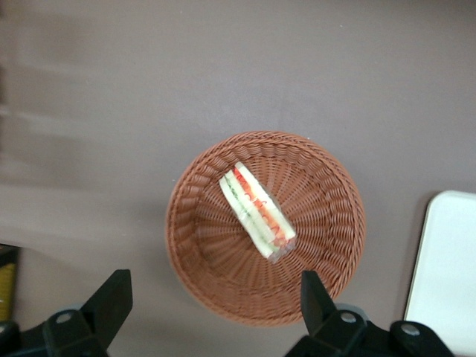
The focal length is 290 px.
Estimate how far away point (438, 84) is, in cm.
45.7
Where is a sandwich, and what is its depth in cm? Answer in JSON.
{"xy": [256, 214], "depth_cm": 37.1}
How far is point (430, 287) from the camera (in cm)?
47.9
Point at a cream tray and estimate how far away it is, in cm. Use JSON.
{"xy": [450, 276], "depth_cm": 47.8}
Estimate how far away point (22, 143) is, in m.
0.47
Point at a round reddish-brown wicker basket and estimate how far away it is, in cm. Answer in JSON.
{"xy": [327, 245], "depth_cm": 46.1}
